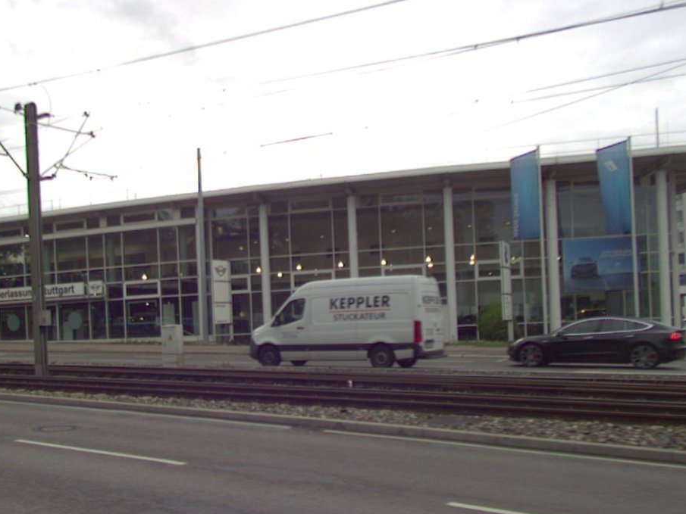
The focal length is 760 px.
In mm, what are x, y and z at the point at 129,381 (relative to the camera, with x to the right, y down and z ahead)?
(-5043, 2847, 17187)

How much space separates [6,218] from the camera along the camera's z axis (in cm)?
4750

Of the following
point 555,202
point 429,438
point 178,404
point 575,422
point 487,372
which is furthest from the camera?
point 555,202

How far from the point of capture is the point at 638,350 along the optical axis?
21.3 meters

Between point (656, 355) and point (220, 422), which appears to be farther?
point (656, 355)

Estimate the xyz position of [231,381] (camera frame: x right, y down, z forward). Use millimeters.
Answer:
(-2686, 2932, 17884)

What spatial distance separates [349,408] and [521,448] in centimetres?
396

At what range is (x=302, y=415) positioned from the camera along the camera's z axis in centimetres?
1152

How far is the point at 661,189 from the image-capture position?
41042mm

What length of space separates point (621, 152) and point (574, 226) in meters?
10.4

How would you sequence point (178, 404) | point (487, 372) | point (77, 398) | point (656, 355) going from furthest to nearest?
point (656, 355)
point (487, 372)
point (77, 398)
point (178, 404)

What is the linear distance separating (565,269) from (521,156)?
12.5 m

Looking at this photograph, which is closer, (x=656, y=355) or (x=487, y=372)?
(x=487, y=372)

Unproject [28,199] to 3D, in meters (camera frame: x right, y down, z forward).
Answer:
(-8.73, -1.60, 20.21)

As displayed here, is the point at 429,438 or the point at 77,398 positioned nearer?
the point at 429,438

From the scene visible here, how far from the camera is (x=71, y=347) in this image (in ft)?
136

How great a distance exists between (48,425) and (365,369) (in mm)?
10422

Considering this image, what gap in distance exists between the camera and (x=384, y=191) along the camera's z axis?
44055mm

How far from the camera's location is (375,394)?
13.9 metres

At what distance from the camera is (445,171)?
4066cm

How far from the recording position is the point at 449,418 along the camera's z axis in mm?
11658

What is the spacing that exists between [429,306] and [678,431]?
10617 mm

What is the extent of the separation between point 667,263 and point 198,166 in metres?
24.7
